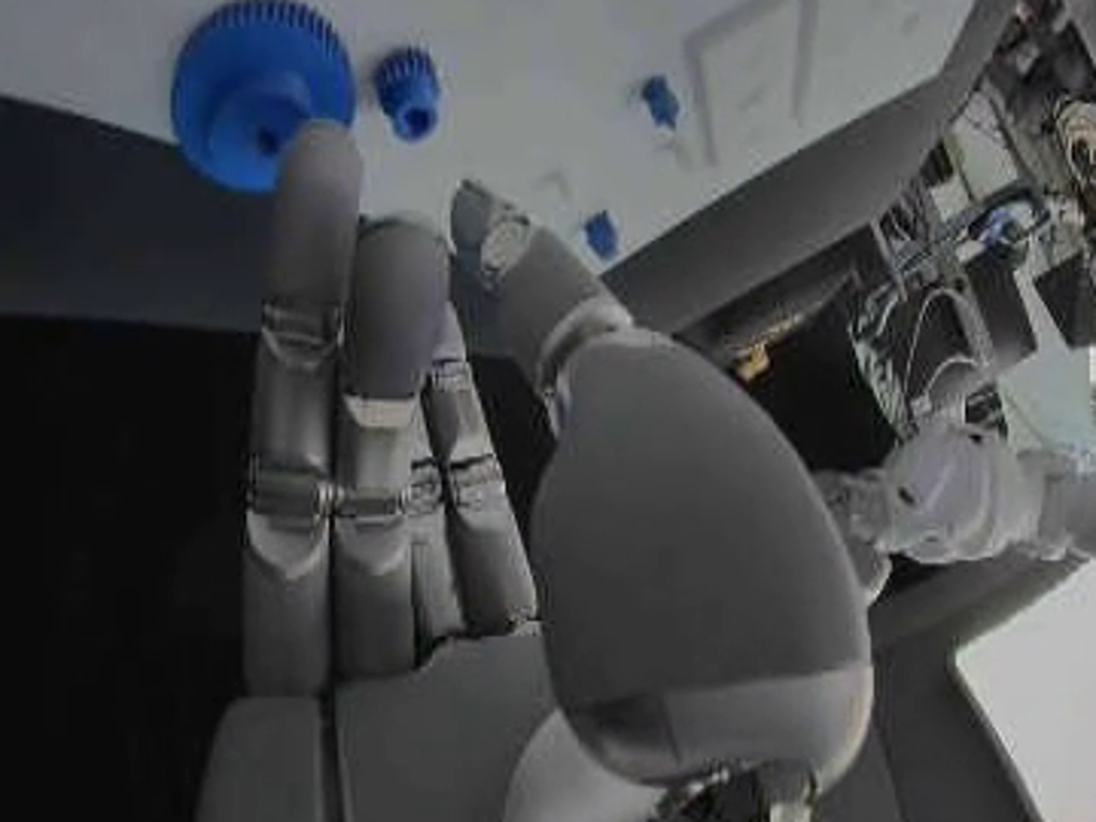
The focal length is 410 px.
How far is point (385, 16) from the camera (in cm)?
10.5
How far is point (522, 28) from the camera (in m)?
0.128
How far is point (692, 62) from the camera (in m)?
0.164
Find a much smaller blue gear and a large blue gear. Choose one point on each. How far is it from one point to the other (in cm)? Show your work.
Much smaller blue gear: at (406, 86), depth ≈ 11.2 cm
Large blue gear: at (260, 92), depth ≈ 8.9 cm
Offset across the image ≈ 3.9 cm
Depth offset = 11.2 − 8.9 = 2.3 cm
Total distance = √(offset across the image² + depth offset²) = √(3.9² + 2.3²) = 4.5 cm
